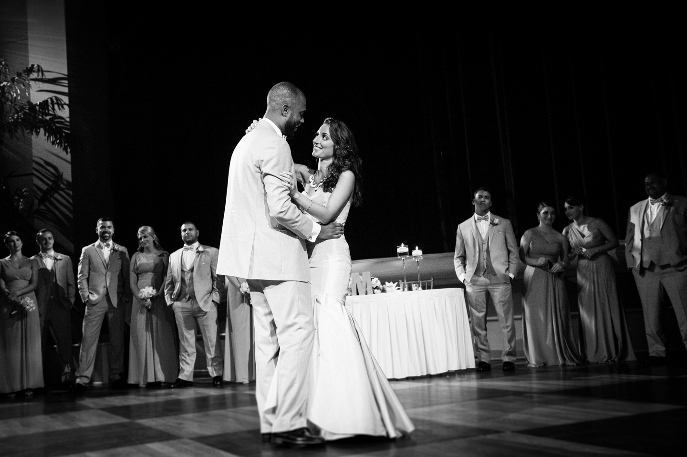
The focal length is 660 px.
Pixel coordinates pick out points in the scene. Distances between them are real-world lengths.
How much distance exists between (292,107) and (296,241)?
0.61 meters

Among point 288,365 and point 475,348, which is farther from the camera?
point 475,348

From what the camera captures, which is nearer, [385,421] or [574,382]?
[385,421]

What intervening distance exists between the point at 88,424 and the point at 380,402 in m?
2.09

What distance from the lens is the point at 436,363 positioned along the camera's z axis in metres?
5.98

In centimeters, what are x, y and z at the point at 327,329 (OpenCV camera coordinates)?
(-7, 46, 305)

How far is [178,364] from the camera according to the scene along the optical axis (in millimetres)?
7340

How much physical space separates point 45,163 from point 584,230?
6.75 meters

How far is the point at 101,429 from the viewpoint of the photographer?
3727mm

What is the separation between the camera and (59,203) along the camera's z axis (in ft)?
28.3

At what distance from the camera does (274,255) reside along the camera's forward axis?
2.86 m

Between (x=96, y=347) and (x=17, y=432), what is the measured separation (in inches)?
123

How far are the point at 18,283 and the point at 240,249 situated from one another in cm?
486

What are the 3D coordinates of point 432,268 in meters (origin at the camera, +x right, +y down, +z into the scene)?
(1.05, 0.47, 7.77)

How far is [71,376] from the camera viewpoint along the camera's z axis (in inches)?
274

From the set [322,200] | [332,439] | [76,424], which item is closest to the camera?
[332,439]

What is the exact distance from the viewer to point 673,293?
5.91 m

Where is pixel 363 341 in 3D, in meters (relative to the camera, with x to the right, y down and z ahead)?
(0.09, 0.53, 3.11)

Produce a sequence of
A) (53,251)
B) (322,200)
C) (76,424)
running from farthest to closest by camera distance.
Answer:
(53,251)
(76,424)
(322,200)

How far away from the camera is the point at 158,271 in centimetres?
704

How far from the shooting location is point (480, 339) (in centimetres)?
638

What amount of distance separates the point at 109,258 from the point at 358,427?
500 centimetres

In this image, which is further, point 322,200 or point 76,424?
point 76,424
